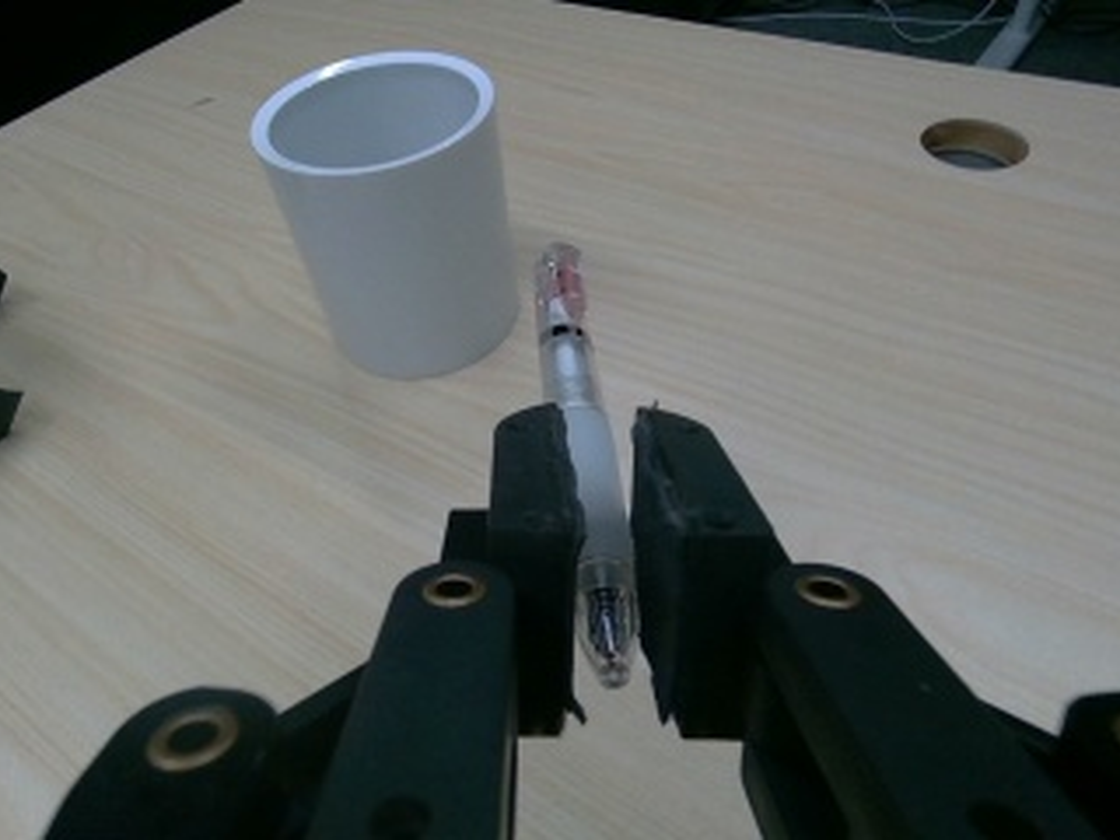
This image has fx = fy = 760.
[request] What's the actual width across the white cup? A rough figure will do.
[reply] About 3 inches.
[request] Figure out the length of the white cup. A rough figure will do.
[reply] About 5 inches.
